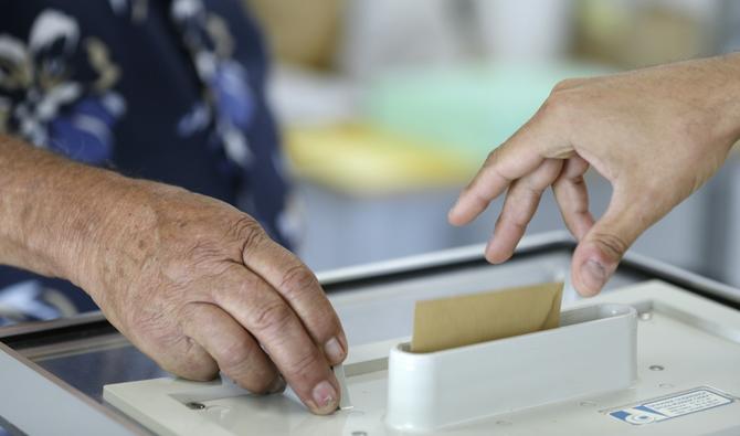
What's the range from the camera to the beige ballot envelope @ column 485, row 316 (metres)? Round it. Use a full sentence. Looking through the camera, the beige ballot envelope @ column 485, row 316 is about 1.26m away.
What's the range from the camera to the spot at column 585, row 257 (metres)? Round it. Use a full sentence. Looking through the camera, the spot at column 585, row 257 is about 1.31m away.
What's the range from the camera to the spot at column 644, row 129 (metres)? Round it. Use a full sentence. Looking through the camera, the spot at column 644, row 129 is about 1.32m away.
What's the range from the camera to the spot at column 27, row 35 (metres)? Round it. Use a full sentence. Looking through the camera, the spot at column 27, row 35 is about 1.78m away.
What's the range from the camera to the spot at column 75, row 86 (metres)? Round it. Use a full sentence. Looking through the camera, the spot at column 75, row 86 is about 1.82m away.
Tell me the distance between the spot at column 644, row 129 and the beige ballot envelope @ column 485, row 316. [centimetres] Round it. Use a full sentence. The direct distance between the spot at column 644, row 129 and the beige ballot envelope @ column 485, row 316 works out to 16cm.
